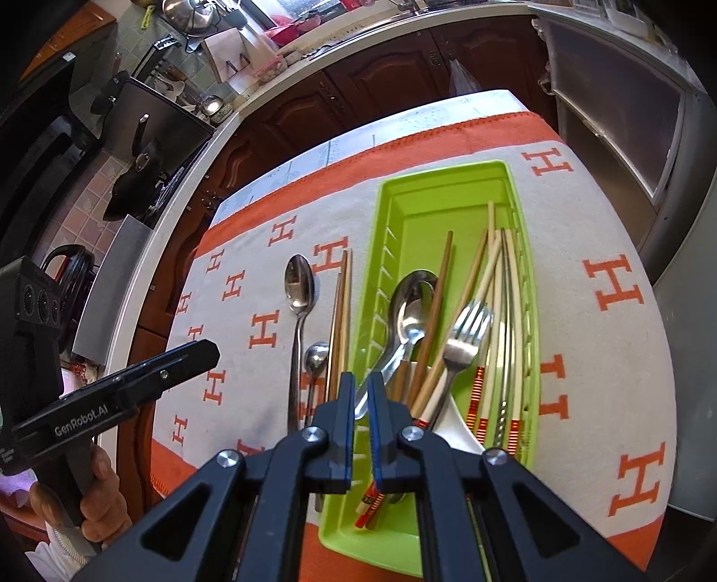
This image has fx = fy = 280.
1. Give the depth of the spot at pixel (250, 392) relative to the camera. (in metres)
0.277 m
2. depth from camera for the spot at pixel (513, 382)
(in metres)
0.160 m
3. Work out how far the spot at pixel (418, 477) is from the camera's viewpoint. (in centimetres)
6.6 cm
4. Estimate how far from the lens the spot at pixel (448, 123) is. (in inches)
12.3 in
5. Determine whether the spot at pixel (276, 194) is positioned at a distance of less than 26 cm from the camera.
No
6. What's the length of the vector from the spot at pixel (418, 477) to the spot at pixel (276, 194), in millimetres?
470 mm
